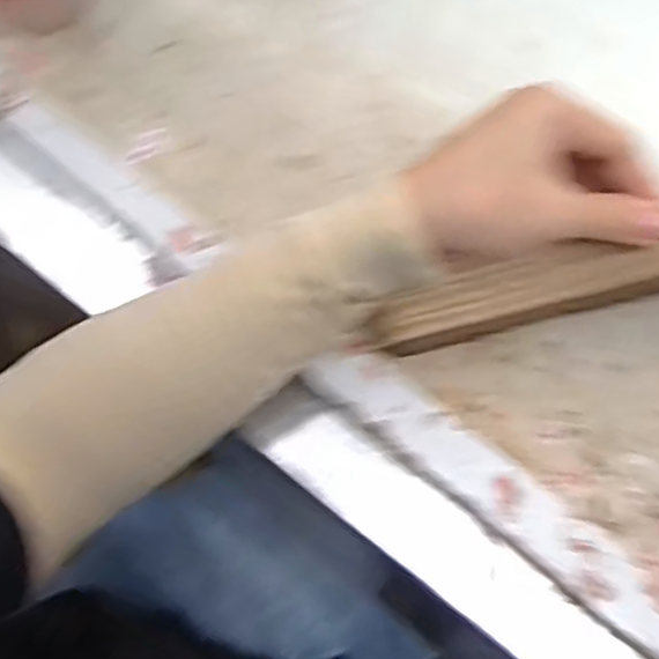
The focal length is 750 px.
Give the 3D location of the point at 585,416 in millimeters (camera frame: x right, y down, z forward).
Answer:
(123, 41, 359)

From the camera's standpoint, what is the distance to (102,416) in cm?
30.9

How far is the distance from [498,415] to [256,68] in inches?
9.23

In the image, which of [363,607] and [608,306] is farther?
[363,607]

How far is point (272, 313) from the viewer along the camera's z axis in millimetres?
298

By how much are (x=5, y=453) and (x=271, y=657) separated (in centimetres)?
21.3

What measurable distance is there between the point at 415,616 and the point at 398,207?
28.2 cm

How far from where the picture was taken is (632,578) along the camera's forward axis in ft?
1.11

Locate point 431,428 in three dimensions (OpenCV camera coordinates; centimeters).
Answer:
(5.0, 4.5, 36.2)

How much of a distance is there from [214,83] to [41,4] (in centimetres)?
11.4

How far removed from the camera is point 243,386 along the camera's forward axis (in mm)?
324

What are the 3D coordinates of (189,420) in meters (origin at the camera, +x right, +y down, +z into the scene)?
(-0.055, 0.034, 0.324)

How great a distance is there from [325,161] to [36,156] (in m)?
0.16

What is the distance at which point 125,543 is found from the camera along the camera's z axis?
18.69 inches

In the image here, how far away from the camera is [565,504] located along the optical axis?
0.35 meters

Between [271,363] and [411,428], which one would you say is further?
[411,428]

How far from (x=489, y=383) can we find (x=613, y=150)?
129mm

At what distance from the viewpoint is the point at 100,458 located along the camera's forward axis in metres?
0.31

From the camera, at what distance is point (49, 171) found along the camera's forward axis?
42.5 centimetres

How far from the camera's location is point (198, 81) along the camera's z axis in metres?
0.42

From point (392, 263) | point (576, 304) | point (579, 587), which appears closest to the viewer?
point (392, 263)

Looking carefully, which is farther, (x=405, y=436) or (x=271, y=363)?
(x=405, y=436)

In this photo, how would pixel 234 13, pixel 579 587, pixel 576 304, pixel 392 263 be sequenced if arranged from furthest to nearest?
pixel 234 13
pixel 576 304
pixel 579 587
pixel 392 263
